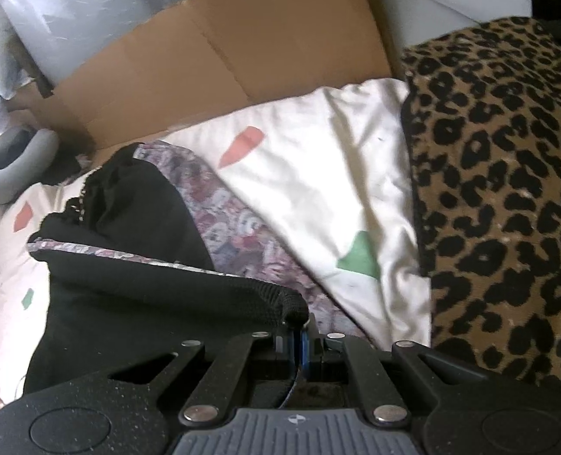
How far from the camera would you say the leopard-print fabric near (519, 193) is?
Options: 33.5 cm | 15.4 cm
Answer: 15.4 cm
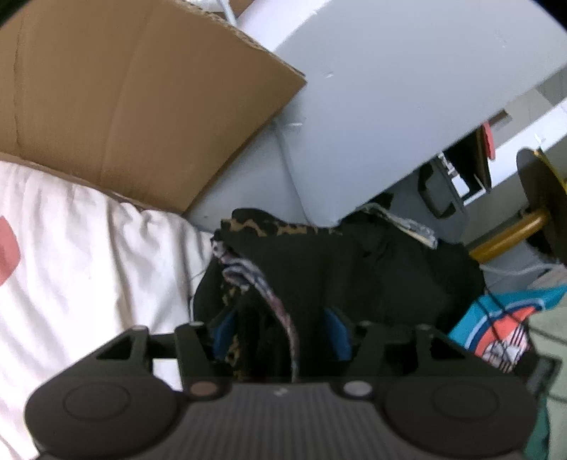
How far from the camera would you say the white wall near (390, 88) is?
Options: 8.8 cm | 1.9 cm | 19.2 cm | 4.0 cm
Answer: 19.2 cm
